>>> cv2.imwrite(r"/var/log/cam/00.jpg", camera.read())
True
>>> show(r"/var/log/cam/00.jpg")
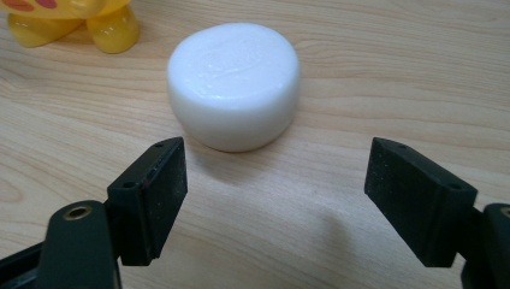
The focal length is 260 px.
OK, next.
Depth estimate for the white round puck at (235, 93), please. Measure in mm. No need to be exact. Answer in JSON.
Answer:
{"estimate_mm": 112}
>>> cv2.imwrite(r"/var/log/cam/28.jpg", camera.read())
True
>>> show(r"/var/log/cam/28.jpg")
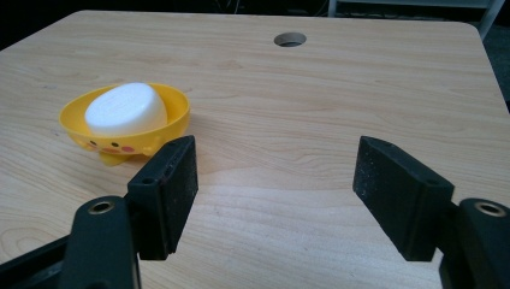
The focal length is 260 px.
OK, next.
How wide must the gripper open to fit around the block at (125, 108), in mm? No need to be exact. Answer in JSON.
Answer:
{"estimate_mm": 67}
